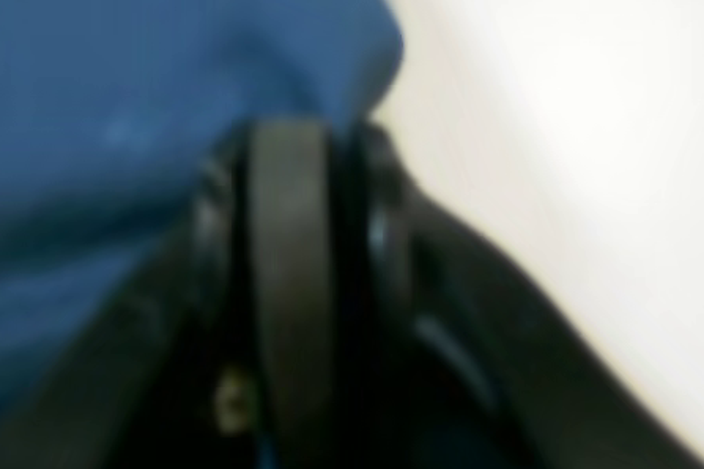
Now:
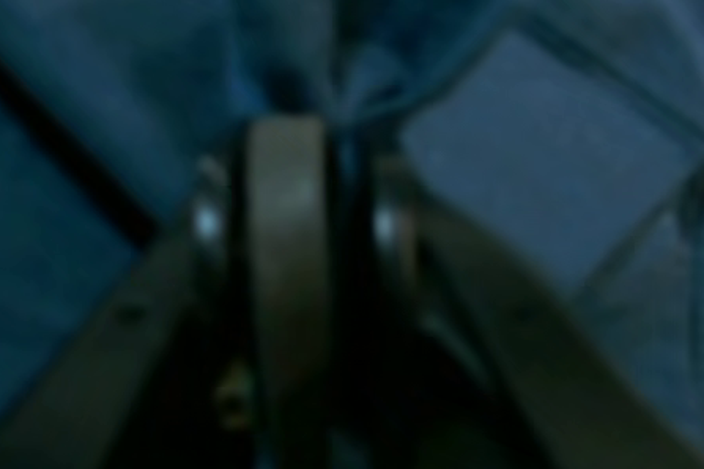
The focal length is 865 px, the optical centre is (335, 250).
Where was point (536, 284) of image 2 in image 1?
on the gripper
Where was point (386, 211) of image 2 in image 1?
on the gripper
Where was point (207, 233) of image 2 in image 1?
on the gripper
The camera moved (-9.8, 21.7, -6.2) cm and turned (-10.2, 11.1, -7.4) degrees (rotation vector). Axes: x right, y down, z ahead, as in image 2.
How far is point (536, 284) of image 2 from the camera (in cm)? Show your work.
In image 1: it moves with the camera, so can't triangulate
Depth ≈ 8.7 cm
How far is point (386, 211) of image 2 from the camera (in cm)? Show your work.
In image 1: it moves with the camera, so can't triangulate
Depth ≈ 9.9 cm
